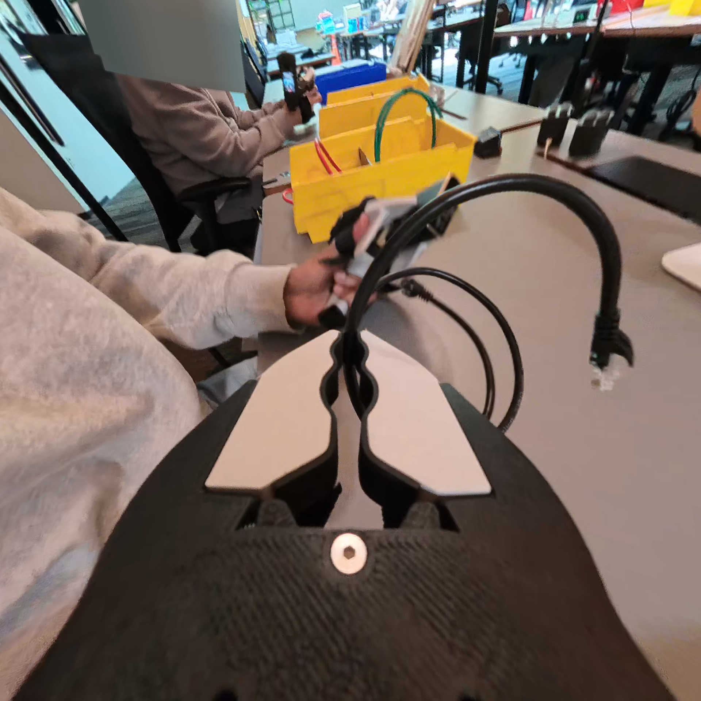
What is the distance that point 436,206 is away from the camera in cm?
10.6

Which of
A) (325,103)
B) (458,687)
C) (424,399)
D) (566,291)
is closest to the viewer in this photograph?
(458,687)

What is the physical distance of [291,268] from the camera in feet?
1.09

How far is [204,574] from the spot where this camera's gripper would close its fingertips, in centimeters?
11.0

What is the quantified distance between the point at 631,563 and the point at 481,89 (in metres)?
1.81

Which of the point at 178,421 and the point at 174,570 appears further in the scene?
the point at 178,421

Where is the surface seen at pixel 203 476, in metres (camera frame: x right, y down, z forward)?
(-0.033, 0.028, 0.067)

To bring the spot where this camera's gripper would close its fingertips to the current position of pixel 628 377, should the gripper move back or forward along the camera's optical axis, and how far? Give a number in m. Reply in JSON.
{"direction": "forward", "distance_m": 0.113}

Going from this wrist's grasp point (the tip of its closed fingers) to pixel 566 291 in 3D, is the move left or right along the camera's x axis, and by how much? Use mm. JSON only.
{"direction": "right", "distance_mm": 251}

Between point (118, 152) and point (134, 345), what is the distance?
973 millimetres

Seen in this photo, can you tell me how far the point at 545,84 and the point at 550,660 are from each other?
12.650 feet

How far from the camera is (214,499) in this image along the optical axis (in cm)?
6.2

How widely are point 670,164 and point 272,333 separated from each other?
0.70m

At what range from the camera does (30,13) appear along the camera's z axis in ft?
10.01

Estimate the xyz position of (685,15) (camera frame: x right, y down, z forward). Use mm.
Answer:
(1545, -1547, 1358)

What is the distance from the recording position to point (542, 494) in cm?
6.4

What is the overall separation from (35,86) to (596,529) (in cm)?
508.1

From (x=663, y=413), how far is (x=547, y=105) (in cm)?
376.4

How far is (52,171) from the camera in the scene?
2.89 meters

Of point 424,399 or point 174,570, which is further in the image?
point 424,399

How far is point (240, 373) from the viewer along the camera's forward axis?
1.480 feet

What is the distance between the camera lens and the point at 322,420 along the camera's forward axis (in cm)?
8.2

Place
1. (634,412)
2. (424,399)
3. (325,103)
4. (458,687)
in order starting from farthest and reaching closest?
(325,103) > (634,412) > (424,399) > (458,687)

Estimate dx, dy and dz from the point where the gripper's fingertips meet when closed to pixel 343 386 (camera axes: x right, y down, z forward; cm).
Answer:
(-0.7, 4.5, 15.9)

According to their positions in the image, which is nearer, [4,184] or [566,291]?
[566,291]

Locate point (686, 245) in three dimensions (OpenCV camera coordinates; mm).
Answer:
(407, -128, 356)

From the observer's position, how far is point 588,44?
1655mm
